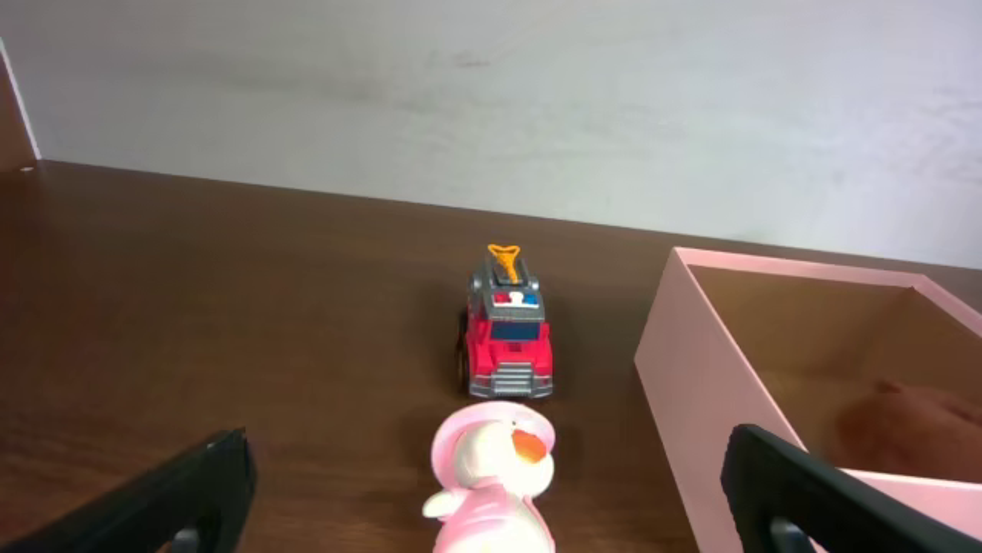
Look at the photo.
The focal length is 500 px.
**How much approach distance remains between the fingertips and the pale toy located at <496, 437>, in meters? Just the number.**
0.120

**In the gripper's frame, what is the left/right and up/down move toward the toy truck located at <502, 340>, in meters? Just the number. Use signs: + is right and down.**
0.007, 0.103

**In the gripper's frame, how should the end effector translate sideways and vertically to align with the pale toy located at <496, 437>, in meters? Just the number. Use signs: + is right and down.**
0.003, 0.111

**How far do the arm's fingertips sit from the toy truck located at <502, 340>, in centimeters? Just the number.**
22.3

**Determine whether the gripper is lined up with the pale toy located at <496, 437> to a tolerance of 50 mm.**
No.

